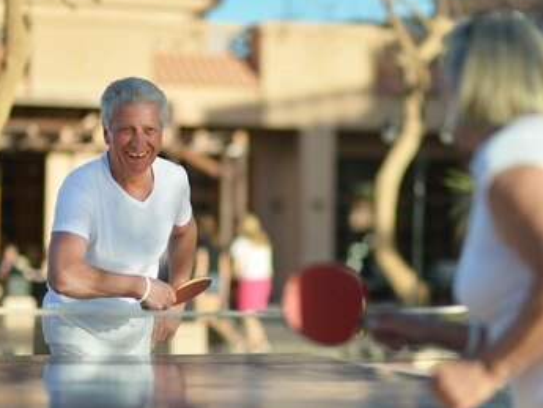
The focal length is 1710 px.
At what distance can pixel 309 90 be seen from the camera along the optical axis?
35876 mm

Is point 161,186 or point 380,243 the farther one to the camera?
point 380,243

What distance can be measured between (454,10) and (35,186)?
371 inches

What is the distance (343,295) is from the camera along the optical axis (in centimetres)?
340

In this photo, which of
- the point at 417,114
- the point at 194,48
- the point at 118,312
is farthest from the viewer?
the point at 194,48

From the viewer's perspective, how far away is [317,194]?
118 ft

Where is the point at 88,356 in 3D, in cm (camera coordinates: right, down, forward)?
(-61, 51, 567)

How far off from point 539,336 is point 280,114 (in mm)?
32802

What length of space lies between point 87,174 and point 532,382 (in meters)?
2.74

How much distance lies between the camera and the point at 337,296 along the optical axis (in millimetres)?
3399

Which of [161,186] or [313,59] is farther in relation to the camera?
[313,59]

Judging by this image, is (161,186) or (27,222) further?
(27,222)

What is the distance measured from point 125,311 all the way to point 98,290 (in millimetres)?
188

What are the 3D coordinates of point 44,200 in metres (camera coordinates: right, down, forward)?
(-4.46, -0.06, 33.69)

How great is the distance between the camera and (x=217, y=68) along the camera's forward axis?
35.4 m

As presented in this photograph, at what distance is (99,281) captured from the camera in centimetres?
527

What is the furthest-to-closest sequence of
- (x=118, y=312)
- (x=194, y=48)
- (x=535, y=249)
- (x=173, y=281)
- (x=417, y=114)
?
(x=194, y=48) → (x=417, y=114) → (x=173, y=281) → (x=118, y=312) → (x=535, y=249)

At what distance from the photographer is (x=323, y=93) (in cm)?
3600

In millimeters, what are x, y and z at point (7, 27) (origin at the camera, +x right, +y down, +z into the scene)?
(-1990, -1327, 12891)

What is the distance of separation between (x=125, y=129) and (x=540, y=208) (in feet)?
9.33

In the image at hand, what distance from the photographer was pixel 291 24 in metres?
35.7

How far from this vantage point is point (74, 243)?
211 inches

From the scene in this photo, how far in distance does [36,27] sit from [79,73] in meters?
1.21
